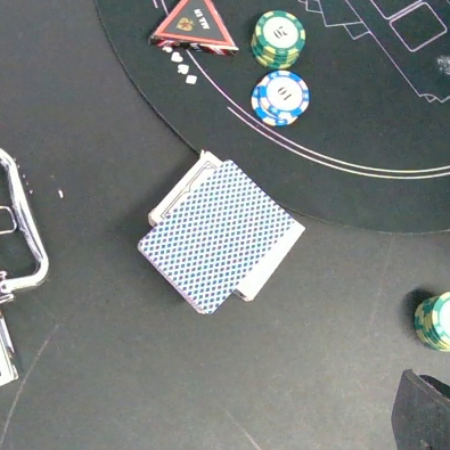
Which vertical adjustment, up or down in the camera picture, aims the jaws straight at the red triangle marker?
1) up
2) down
Answer:
1)
